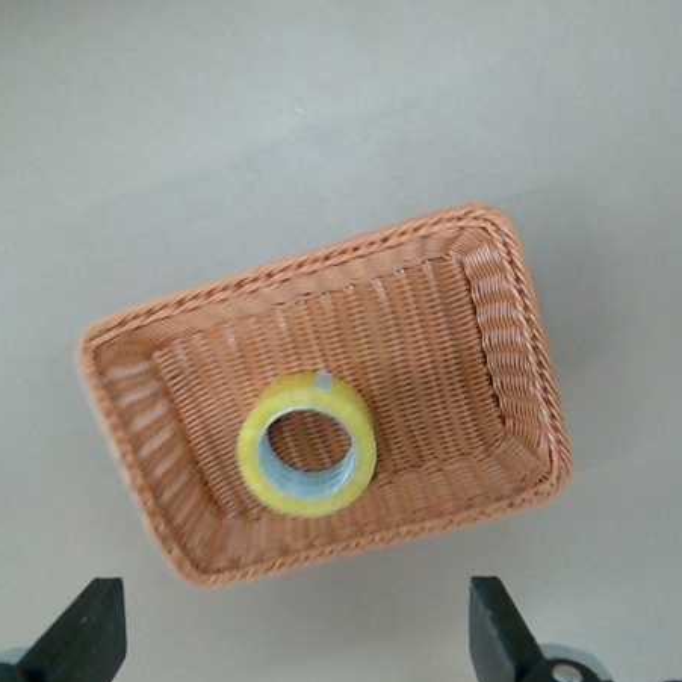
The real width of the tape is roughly 11.1 centimeters.
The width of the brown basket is 34.4 centimeters.
